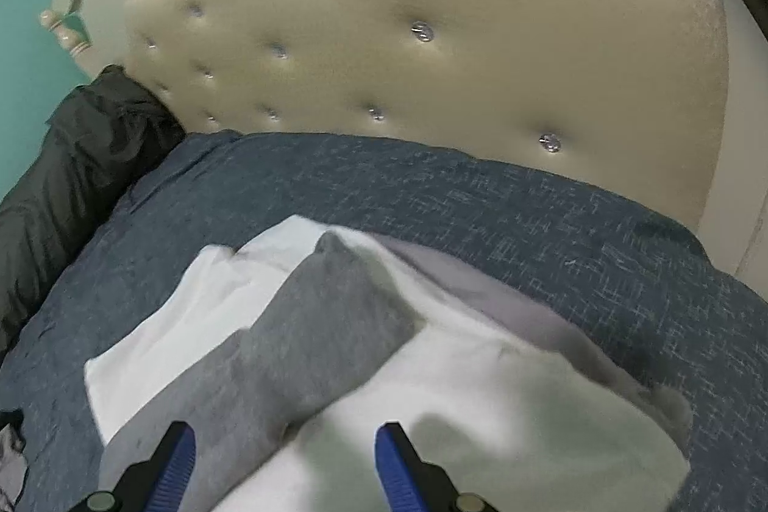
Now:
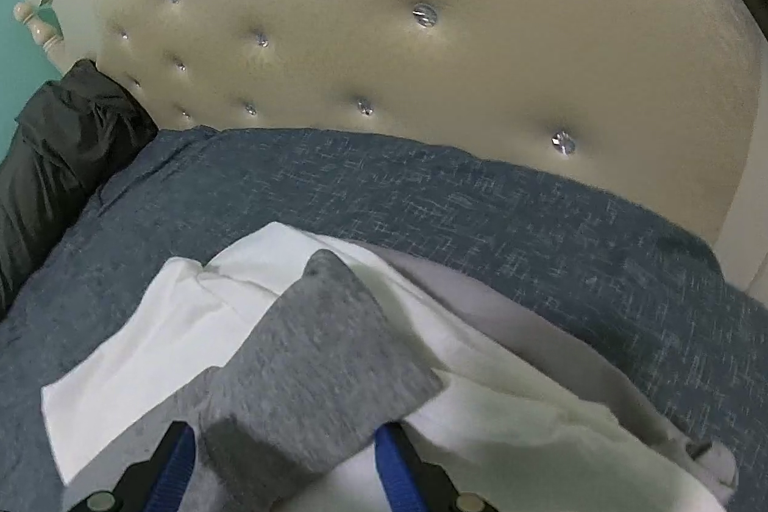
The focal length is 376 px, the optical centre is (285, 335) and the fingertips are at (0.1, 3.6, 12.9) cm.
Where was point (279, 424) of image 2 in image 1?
[293, 363]
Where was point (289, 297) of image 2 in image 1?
[302, 267]
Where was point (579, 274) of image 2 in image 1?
[560, 257]
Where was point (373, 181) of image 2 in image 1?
[382, 181]
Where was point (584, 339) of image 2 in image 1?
[562, 314]
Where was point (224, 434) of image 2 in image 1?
[250, 374]
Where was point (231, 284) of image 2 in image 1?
[257, 265]
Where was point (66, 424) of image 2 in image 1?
[106, 393]
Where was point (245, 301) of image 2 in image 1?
[268, 277]
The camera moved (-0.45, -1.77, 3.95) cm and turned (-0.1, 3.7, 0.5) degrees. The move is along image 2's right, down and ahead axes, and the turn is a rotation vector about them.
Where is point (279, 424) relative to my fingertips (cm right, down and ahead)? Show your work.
In image 1: (293, 363)
Lens distortion: small
Without the rotation = (293, 363) rotated by (0.1, -3.7, -0.5) degrees = (269, 362)
Shift in y = 362 - 424 = -62 px
Pixels from centre = 362 - 335 = 27 px
Depth = (focal length * move down - pixels from centre * move ahead) / shift = (376 * (-1.77) - 27 * 3.95) / (-62) = (-665.52 - 106.65) / (-62) = -772.17 / (-62) = 12.5 cm
Right of the camera = (x - centre x) * depth / focal length = (279 - 285) * 12.5 / 376 = -0.2 cm
Down from the camera = (y - centre y) * depth / focal length = (424 - 335) * 12.5 / 376 = 3.0 cm
Offset = (right, down, depth) - fingertips = (-0.2, 3.0, 12.5) - (0.1, 3.6, 12.9) = (-0.3, -0.6, -0.4) cm
Would the fingertips close on that exact spot? yes
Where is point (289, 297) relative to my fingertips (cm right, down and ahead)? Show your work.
In image 1: (302, 267)
Lens distortion: small
Without the rotation = (302, 267) rotated by (0.1, -3.7, -0.5) degrees = (277, 266)
Shift in y = 266 - 297 = -31 px
Pixels from centre = 266 - 335 = -69 px
Depth = (focal length * move down - pixels from centre * move ahead) / shift = (376 * (-1.77) - (-69) * 3.95) / (-31) = (-665.52 - (-272.55)) / (-31) = -392.97 / (-31) = 12.7 cm
Right of the camera = (x - centre x) * depth / focal length = (289 - 285) * 12.7 / 376 = 0.1 cm
Down from the camera = (y - centre y) * depth / focal length = (297 - 335) * 12.7 / 376 = -1.3 cm
Offset = (right, down, depth) - fingertips = (0.1, -1.3, 12.7) - (0.1, 3.6, 12.9) = (0.0, -4.9, -0.2) cm
Would the fingertips close on that exact spot? no
